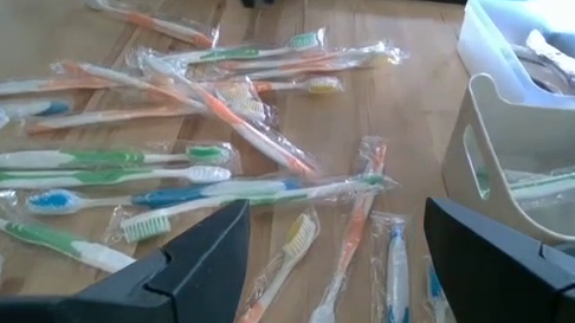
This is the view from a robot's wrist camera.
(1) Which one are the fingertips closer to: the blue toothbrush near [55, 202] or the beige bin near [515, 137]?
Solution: blue toothbrush
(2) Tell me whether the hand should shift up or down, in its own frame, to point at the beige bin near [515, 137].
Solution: down
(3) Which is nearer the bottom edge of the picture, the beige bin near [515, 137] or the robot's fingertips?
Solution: the robot's fingertips
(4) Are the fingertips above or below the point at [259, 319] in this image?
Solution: above
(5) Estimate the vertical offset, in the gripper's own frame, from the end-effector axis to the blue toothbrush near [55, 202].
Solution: down by 69 mm
